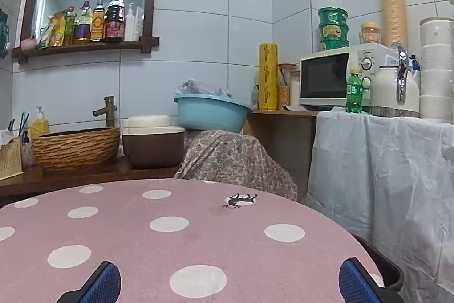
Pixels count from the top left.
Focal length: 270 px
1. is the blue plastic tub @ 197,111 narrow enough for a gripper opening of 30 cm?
Yes
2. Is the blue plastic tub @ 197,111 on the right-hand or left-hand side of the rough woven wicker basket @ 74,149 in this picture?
Right
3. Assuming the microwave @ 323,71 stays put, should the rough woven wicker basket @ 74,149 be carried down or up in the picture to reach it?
Up
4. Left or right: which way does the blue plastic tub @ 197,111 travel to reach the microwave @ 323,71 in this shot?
Right
